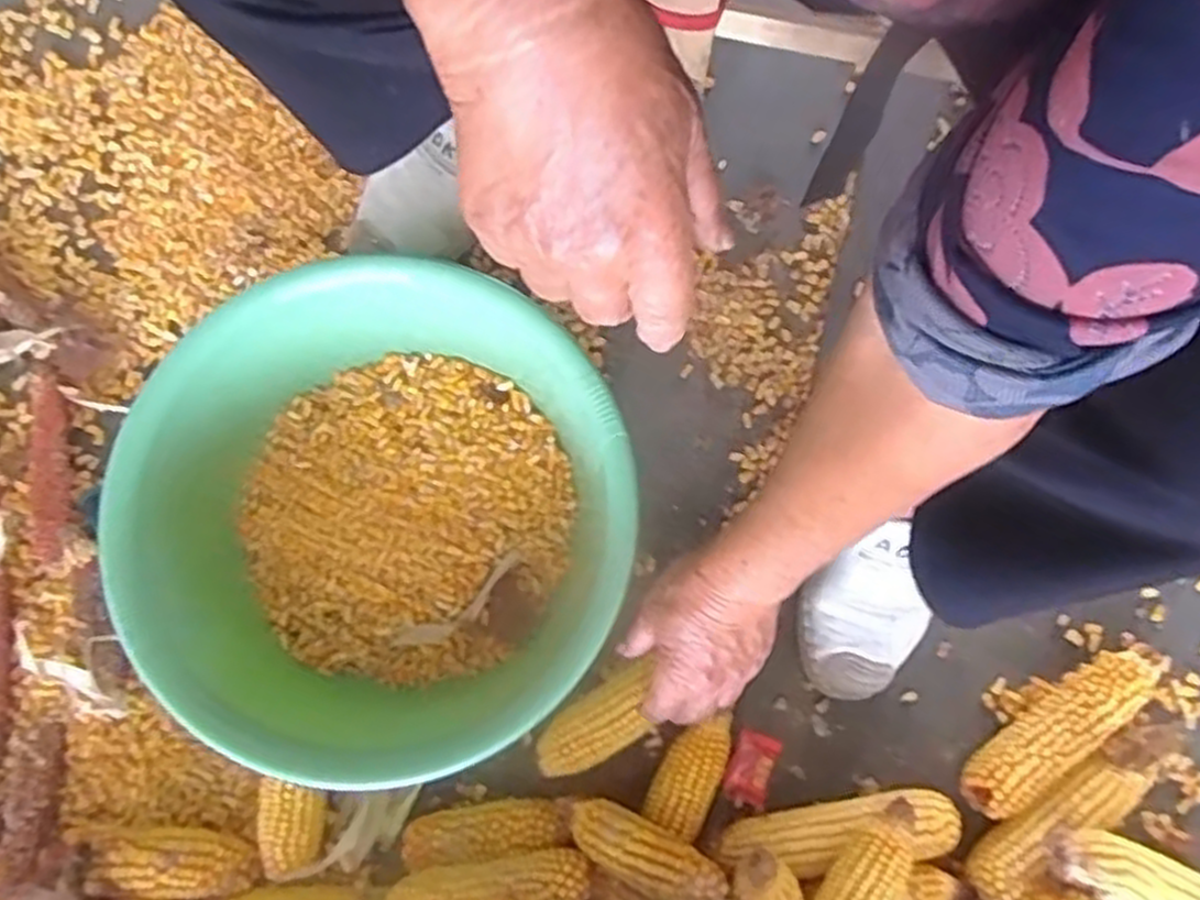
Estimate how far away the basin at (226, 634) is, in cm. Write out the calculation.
Edges: (97, 524), (639, 524)
Physical size ~ 39.7 cm
Apparent size = 639 - 97 = 542 px
Focal length ~ 860 px
Distance from the camera = focal length * physical size / apparent size = 860 * 39.7 / 542 = 63.0 cm
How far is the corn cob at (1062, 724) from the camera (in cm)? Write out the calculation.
Edges: (969, 806), (1148, 656)
Physical size ~ 17.8 cm
Apparent size = sqrt((1148 - 969)**2 + (806 - 656)**2) = 234 px
Distance from the camera = focal length * physical size / apparent size = 860 * 17.8 / 234 = 65.4 cm
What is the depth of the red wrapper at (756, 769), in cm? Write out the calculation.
Edges: (762, 732), (738, 808)
Physical size ~ 6.1 cm
Apparent size = sqrt((762 - 738)**2 + (808 - 732)**2) = 80 px
Distance from the camera = focal length * physical size / apparent size = 860 * 6.1 / 80 = 65.6 cm
